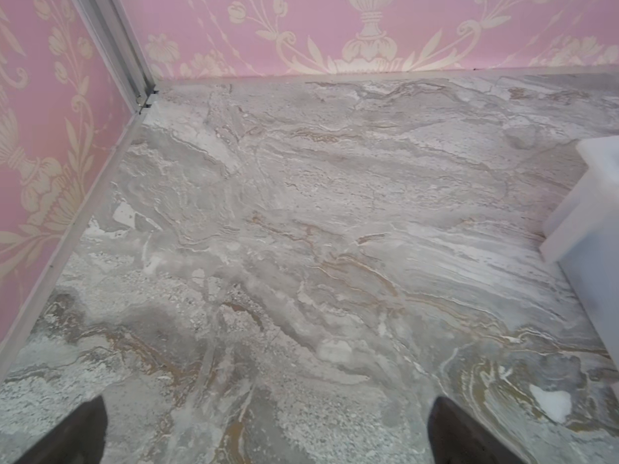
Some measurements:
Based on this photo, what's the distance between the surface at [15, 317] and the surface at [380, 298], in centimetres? That's roughly 35.8 cm.
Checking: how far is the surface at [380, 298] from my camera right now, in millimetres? Around 262 mm.
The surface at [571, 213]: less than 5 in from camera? no
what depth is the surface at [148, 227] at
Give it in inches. About 12.0 in.
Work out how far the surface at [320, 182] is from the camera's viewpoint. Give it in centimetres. About 32.5 cm from the camera.
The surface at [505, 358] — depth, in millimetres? It's 238 mm away.
